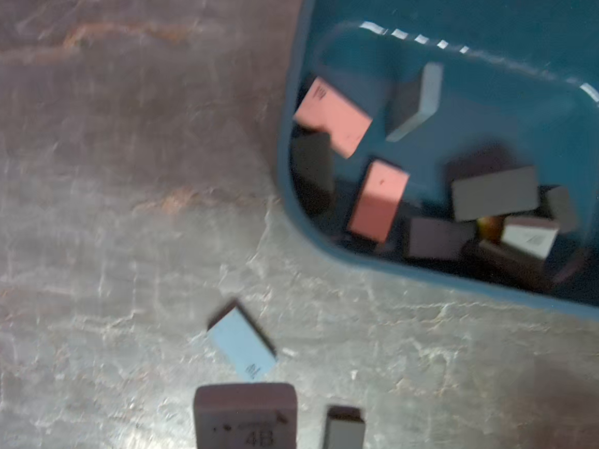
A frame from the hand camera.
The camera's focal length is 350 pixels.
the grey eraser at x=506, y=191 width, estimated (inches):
0.9
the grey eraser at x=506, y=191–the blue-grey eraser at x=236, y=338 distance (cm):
18.5
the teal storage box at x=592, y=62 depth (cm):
22.3
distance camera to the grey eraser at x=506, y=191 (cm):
21.1
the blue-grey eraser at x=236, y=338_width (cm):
2.4
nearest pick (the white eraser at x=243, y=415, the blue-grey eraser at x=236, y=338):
white eraser
